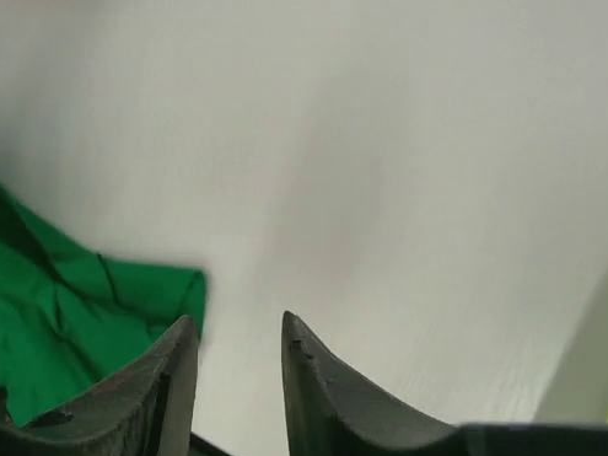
Is 20 centimetres more than the distance from the fingertips to the green cloth @ column 57, row 316? Answer yes or no.
no
